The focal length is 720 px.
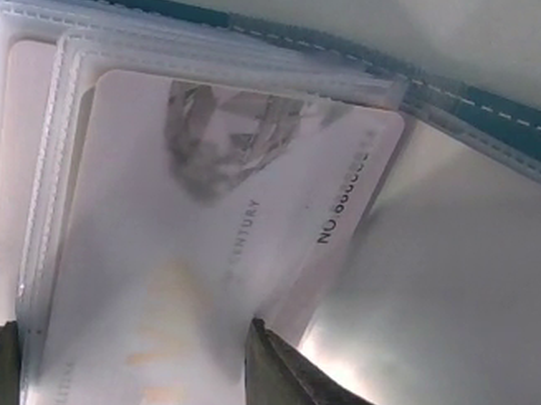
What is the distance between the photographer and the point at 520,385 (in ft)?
0.492

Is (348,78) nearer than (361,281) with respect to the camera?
Yes

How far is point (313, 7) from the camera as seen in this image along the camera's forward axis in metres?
0.132

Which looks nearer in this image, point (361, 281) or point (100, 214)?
point (100, 214)

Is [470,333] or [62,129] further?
[470,333]

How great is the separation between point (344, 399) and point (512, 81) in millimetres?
61

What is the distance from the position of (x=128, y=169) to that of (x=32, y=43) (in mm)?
26

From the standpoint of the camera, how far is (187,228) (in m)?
0.133

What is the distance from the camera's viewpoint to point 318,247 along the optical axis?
14.3cm

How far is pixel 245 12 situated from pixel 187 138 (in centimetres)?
2.9

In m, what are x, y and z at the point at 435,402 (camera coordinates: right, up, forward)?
(0.034, -0.043, 0.157)

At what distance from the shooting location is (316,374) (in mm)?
115

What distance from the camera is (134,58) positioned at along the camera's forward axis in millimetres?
115

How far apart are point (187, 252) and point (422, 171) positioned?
0.046m

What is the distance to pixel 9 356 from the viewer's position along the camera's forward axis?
122mm

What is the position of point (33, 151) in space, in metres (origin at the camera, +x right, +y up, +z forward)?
(-0.041, 0.009, 0.120)

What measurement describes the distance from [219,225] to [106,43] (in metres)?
0.039

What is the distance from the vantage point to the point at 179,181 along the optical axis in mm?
127

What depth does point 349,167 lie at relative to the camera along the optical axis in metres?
0.136

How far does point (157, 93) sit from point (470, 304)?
74 millimetres

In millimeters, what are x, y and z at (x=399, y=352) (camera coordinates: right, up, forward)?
(26, -32, 155)
